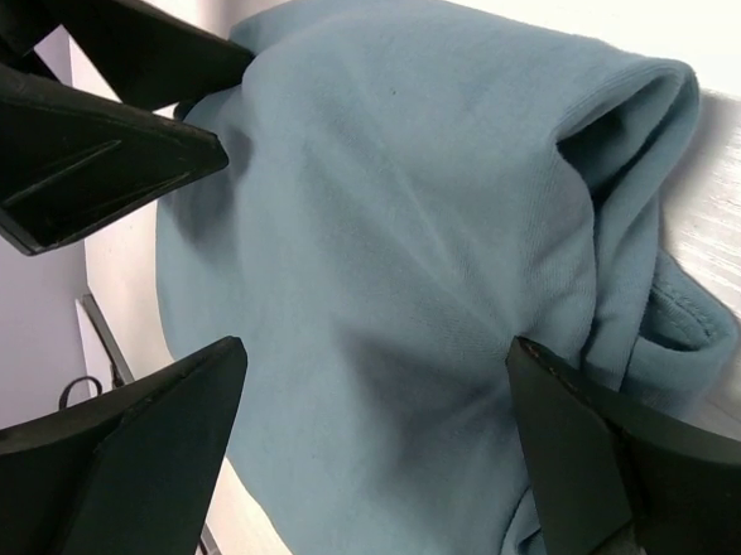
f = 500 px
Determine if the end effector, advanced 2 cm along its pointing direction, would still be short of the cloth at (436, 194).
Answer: yes
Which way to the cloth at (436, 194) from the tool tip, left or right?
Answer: right
